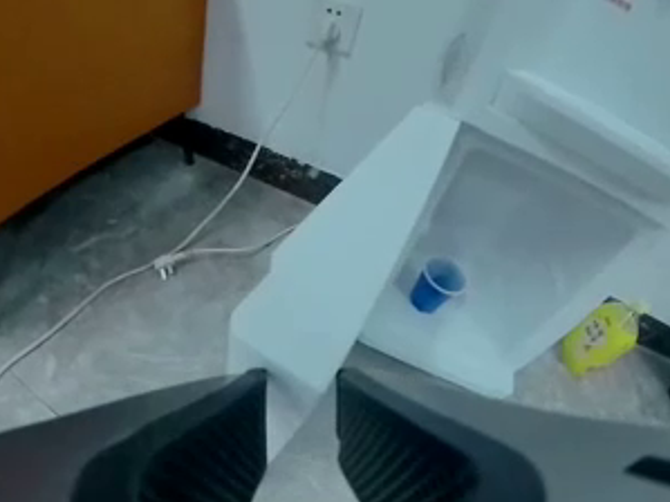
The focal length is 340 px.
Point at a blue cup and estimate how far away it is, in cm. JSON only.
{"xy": [435, 285], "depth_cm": 45.0}
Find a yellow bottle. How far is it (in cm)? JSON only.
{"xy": [599, 337], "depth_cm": 48.2}
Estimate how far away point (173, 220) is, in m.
0.65
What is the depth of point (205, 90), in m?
0.72
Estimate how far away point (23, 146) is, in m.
0.37
